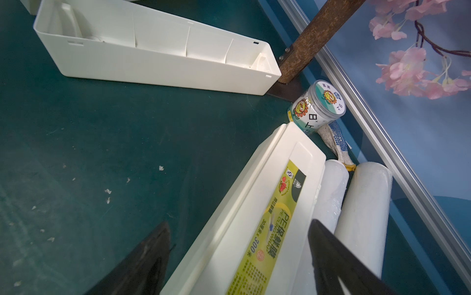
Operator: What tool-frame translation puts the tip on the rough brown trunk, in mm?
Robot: 152 mm right, 109 mm up, 317 mm forward.
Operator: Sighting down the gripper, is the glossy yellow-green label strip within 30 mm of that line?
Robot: Nope.
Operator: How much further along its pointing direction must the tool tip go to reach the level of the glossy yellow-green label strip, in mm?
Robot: ~48 mm.
